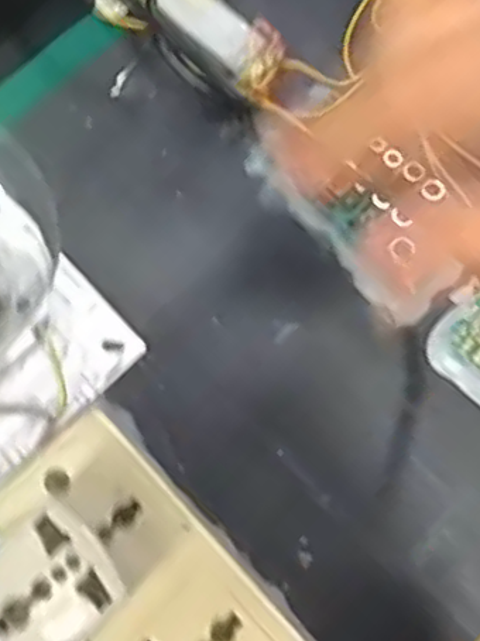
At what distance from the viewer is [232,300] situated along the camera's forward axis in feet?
1.076

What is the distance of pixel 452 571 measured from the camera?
0.316 metres

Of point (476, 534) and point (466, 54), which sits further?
point (476, 534)

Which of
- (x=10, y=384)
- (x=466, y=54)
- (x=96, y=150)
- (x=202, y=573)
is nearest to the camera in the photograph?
(x=466, y=54)

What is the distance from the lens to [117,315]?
317 millimetres

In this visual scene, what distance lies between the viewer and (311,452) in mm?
319

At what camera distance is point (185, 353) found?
0.322 meters

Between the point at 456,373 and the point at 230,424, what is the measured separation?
0.285 feet

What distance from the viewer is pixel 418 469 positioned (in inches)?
12.75

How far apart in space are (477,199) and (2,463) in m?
0.185

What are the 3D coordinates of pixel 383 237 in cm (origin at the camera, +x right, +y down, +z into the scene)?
(3.5, -2.1, 21.6)

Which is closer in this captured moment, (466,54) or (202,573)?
(466,54)

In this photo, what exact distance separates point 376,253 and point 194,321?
119mm

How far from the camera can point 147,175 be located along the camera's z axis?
339mm

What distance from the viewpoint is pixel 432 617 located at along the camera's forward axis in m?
0.310

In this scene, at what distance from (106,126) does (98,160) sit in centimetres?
1.5

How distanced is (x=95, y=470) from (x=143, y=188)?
0.118 m

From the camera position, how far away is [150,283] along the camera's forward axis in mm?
327

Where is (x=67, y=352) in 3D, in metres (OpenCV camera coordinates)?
(-0.063, 0.012, 0.310)

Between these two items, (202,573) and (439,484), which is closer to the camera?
(202,573)

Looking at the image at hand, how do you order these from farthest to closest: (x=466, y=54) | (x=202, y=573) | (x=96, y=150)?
(x=96, y=150) > (x=202, y=573) > (x=466, y=54)

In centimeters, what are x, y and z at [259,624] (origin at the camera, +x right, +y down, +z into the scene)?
(0.5, 9.2, 27.5)

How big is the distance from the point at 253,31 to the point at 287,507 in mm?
178
